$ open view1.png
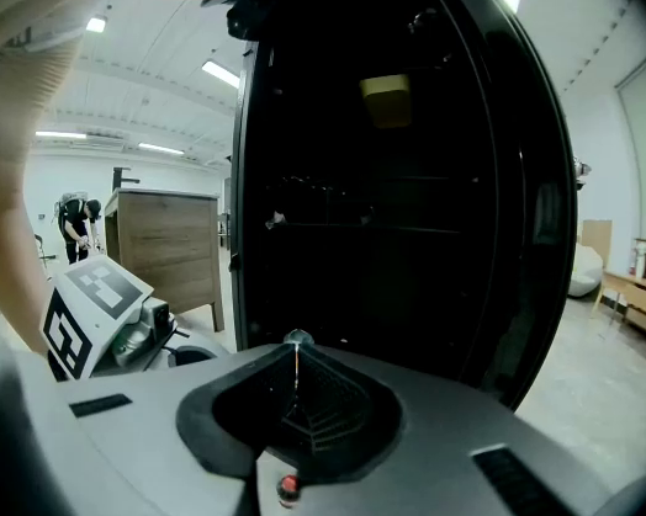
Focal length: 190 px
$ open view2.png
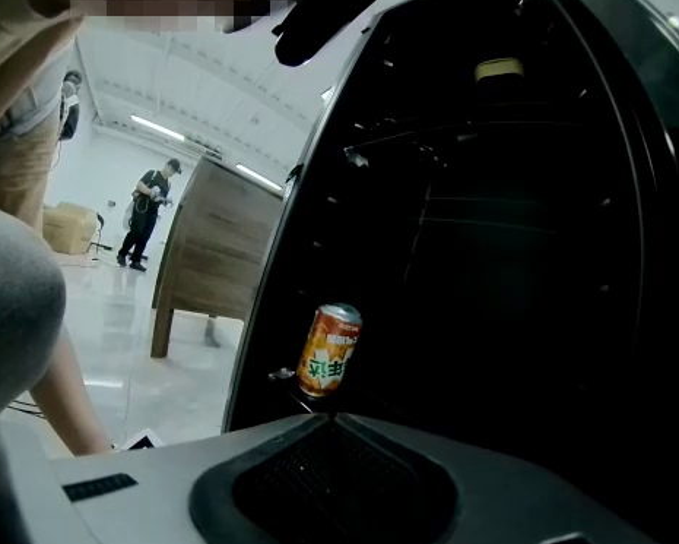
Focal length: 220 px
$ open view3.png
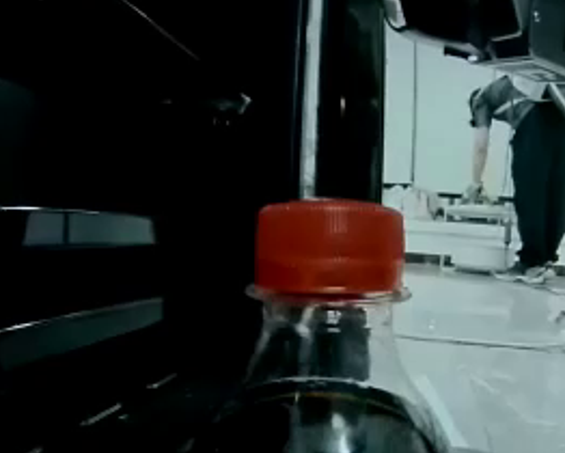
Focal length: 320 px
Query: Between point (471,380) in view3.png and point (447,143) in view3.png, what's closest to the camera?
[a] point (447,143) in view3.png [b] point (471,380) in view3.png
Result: b
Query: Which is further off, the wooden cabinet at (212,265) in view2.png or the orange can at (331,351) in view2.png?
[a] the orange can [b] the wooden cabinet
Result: b
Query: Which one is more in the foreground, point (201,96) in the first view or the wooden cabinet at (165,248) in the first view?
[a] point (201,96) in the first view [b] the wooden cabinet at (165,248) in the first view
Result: b
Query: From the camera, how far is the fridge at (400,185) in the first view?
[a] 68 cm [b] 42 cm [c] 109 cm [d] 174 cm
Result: b
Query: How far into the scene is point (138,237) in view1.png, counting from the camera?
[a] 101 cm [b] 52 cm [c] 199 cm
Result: b
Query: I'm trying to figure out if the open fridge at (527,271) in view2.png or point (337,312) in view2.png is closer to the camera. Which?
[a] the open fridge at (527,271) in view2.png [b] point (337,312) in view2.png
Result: b
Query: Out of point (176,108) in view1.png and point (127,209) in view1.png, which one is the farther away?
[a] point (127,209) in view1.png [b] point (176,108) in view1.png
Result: b
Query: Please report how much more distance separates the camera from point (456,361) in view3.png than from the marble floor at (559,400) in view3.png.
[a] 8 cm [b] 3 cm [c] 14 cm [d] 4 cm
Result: c
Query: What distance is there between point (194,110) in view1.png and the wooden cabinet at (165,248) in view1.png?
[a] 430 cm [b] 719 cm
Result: a
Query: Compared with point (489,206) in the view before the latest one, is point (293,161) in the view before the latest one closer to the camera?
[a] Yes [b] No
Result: b
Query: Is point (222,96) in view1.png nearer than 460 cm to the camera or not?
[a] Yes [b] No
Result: a
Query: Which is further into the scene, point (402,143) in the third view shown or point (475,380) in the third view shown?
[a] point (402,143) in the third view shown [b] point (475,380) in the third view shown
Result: a
